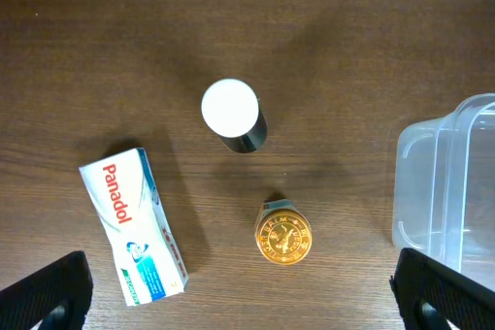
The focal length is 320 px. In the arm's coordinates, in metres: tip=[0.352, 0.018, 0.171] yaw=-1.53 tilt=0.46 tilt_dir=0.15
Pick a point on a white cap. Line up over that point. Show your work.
White cap: pixel (230, 107)
Where the gripper would land: (254, 195)
Error right in the image ≈ -0.012 m
Error up in the image ≈ 0.060 m
Image right, in the arm's axes = (cos(yaw), sin(yaw)) = (cos(-1.53), sin(-1.53)) = (0.041, -0.999)
Image up, in the arm's axes = (-sin(yaw), cos(yaw)) = (0.999, 0.041)
Move = error right × image right + error up × image up = -0.012 × (0.041, -0.999) + 0.060 × (0.999, 0.041) = (0.059, 0.014) m
Target = tip + move = (0.352, 0.018) + (0.059, 0.014) = (0.411, 0.032) m
Distance to move = √(0.059² + 0.014²) = 0.061 m
Already lined up (within 0.02 m)? 0.061 ≥ 0.02, so no
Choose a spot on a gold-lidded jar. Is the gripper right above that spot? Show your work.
Gold-lidded jar: pixel (281, 227)
Where the gripper would land: (254, 195)
Error right in the image ≈ 0.020 m
Error up in the image ≈ -0.016 m
Image right, in the arm's axes = (cos(yaw), sin(yaw)) = (cos(-1.53), sin(-1.53)) = (0.041, -0.999)
Image up, in the arm's axes = (-sin(yaw), cos(yaw)) = (0.999, 0.041)
Move = error right × image right + error up × image up = 0.020 × (0.041, -0.999) + (-0.016) × (0.999, 0.041) = (-0.015, -0.021) m
Target = tip + move = (0.352, 0.018) + (-0.015, -0.021) = (0.337, -0.003) m
Distance to move = √((-0.015)² + (-0.021)²) = 0.026 m
Lined up (within 0.02 m)? 0.026 ≥ 0.02, so no
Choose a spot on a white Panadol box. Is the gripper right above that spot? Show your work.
White Panadol box: pixel (118, 180)
Where the gripper would land: (254, 195)
Error right in the image ≈ -0.108 m
Error up in the image ≈ 0.013 m
Image right, in the arm's axes = (cos(yaw), sin(yaw)) = (cos(-1.53), sin(-1.53)) = (0.041, -0.999)
Image up, in the arm's axes = (-sin(yaw), cos(yaw)) = (0.999, 0.041)
Move = error right × image right + error up × image up = -0.108 × (0.041, -0.999) + 0.013 × (0.999, 0.041) = (0.009, 0.108) m
Target = tip + move = (0.352, 0.018) + (0.009, 0.108) = (0.361, 0.126) m
Distance to move = √(0.009² + 0.108²) = 0.108 m
Lined up (within 0.02 m)? 0.108 ≥ 0.02, so no
